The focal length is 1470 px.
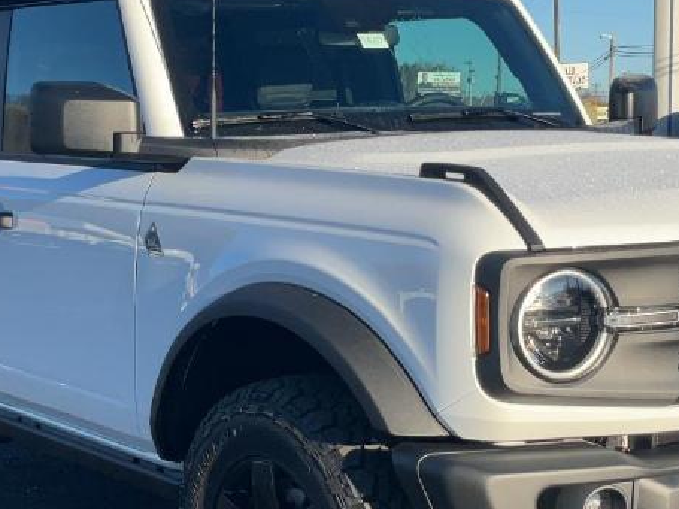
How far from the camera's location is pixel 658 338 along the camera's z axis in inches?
124

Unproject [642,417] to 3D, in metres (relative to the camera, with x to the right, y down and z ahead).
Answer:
(0.65, 0.35, 3.17)

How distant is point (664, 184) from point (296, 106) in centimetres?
137

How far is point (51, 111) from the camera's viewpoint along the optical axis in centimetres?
395

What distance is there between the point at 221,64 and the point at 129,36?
0.28 metres

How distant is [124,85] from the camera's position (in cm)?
433

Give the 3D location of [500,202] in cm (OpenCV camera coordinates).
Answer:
(34, -11, 312)

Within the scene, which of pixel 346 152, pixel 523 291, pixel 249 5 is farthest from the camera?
pixel 249 5

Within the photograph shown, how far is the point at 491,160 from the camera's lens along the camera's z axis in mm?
3632

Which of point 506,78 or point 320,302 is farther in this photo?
point 506,78

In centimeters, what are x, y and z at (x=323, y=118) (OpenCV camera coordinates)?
(-5, -40, 436)

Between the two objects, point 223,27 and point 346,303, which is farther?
point 223,27

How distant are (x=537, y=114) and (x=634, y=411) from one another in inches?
73.8

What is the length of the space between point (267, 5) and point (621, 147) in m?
1.20

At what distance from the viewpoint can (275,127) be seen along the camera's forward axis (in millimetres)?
4282

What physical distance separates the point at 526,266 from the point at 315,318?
0.56m

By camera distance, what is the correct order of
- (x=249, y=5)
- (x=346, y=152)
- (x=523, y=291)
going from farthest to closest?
(x=249, y=5) → (x=346, y=152) → (x=523, y=291)

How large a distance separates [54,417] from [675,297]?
7.22 feet

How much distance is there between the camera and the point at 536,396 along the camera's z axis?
3.09 meters

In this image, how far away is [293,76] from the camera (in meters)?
4.48

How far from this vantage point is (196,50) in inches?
171

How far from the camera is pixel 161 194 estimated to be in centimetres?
399
